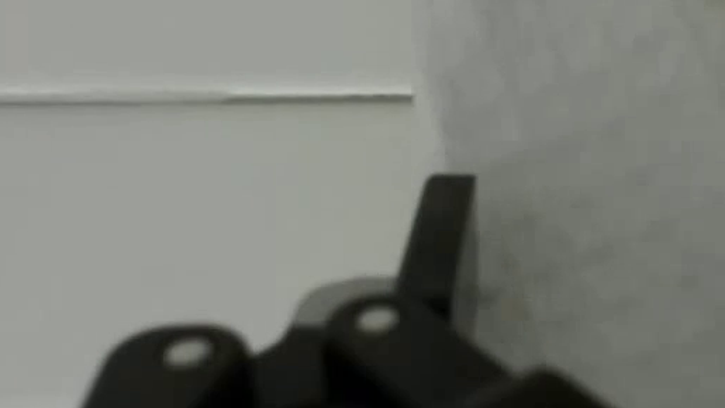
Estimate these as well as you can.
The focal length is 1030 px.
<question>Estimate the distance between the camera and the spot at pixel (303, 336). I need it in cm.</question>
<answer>12.3 centimetres</answer>
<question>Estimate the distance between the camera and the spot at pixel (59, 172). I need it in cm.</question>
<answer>23.9 centimetres</answer>
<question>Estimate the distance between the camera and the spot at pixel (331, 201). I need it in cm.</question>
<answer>23.7 centimetres</answer>
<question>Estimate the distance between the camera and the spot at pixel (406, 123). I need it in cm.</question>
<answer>24.9 centimetres</answer>
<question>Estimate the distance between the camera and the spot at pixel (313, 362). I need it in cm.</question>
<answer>11.7 centimetres</answer>
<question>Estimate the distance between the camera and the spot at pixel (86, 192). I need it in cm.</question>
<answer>23.7 centimetres</answer>
